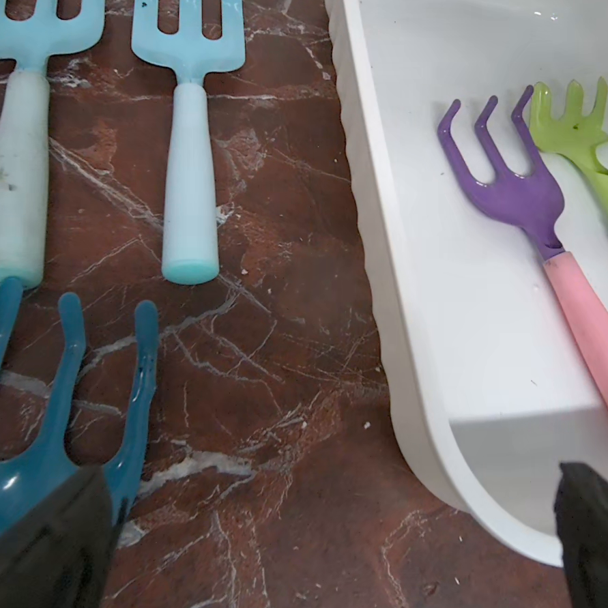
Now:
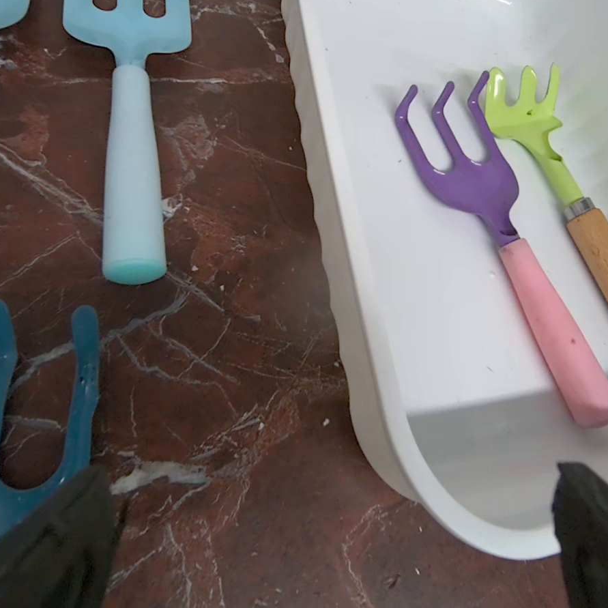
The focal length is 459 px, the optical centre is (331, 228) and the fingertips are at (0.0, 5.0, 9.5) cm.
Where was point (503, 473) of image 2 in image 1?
[545, 487]
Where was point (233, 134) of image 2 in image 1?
[281, 147]
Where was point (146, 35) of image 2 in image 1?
[204, 56]
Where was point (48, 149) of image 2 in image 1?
[116, 159]
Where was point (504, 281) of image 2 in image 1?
[548, 294]
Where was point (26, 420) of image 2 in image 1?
[91, 405]
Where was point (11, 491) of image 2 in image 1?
[76, 468]
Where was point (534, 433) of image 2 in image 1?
[580, 450]
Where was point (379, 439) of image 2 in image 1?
[420, 440]
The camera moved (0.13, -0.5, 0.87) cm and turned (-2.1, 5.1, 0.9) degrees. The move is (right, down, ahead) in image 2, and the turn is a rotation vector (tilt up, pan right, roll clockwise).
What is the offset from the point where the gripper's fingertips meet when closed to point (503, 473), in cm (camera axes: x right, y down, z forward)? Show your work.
Match in image 1: (545, 487)
Lens distortion: small
Without the rotation = (545, 487) rotated by (2.1, -5.1, -0.9) degrees = (497, 454)
Shift in y = 454 - 473 = -19 px
Pixels from centre = 454 - 228 = 226 px
Depth = (focal length × move down - pixels from centre × move ahead) / shift = (459 × (-0.5) - 226 × 0.87) / (-19) = (-229.5 - 196.62) / (-19) = -426.12 / (-19) = 22.4 cm
Right of the camera ≈ 8.5 cm
Down from the camera ≈ 11.2 cm
Offset = (right, down, depth) - fingertips = (8.5, 11.2, 22.4) - (0.0, 5.0, 9.5) = (8.5, 6.2, 12.9) cm
Would closing now pinch that exact spot? no
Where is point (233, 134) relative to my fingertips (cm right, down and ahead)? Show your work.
Match in image 1: (281, 147)
Lens distortion: small
Without the rotation = (281, 147) rotated by (2.1, -5.1, -0.9) degrees = (237, 129)
Shift in y = 129 - 134 = -5 px, too small to triangulate
Estimated depth ≈ 25.6 cm
Right of the camera ≈ -5.5 cm
Down from the camera ≈ -4.9 cm
Offset = (right, down, depth) - fingertips = (-5.5, -4.9, 25.6) - (0.0, 5.0, 9.5) = (-5.5, -9.9, 16.1) cm
Would closing now pinch that exact spot? no
